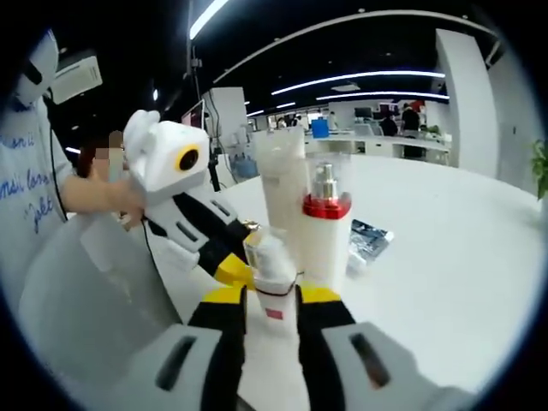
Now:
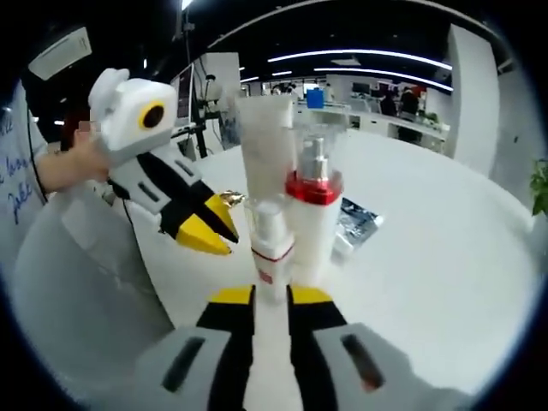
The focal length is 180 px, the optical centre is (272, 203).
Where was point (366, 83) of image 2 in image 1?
[367, 106]
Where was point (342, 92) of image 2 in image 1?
[345, 119]
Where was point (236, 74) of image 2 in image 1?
[242, 109]
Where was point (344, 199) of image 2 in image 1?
[355, 221]
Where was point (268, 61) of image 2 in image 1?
[272, 94]
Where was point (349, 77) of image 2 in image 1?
[351, 103]
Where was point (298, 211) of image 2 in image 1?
[313, 228]
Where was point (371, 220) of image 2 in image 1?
[381, 236]
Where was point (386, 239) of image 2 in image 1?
[398, 253]
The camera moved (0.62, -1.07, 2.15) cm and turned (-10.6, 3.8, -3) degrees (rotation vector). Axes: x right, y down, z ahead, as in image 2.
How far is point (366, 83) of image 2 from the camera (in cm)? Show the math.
In image 1: (367, 106)
Lens distortion: too large to triangulate
Estimated depth ≈ 356.4 cm
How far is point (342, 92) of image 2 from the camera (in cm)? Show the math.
In image 1: (345, 119)
Lens distortion: too large to triangulate
Estimated depth ≈ 418.5 cm
